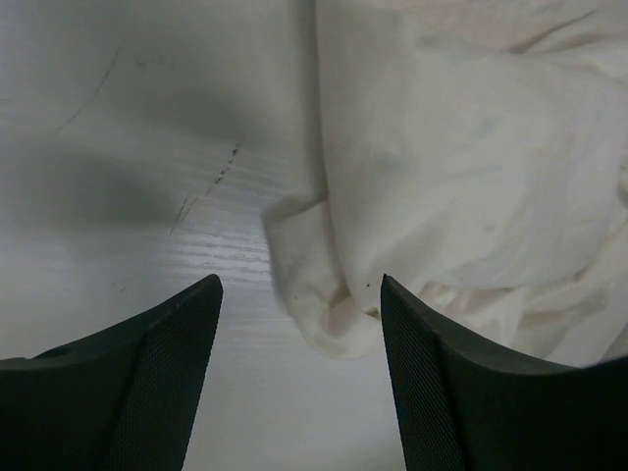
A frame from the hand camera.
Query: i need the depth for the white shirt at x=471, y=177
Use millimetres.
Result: The white shirt at x=471, y=177 sits 234mm from the camera.
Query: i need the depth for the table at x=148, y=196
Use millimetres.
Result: The table at x=148, y=196 sits 148mm from the camera.
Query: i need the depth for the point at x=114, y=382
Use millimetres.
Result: The point at x=114, y=382 sits 70mm from the camera.
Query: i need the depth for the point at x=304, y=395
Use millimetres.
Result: The point at x=304, y=395 sits 261mm from the camera.
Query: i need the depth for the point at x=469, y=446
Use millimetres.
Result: The point at x=469, y=446 sits 66mm from the camera.
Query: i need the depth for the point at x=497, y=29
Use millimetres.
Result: The point at x=497, y=29 sits 199mm from the camera.
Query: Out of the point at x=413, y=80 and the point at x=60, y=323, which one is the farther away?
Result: Between the point at x=60, y=323 and the point at x=413, y=80, the one that lies farther from the camera is the point at x=413, y=80.
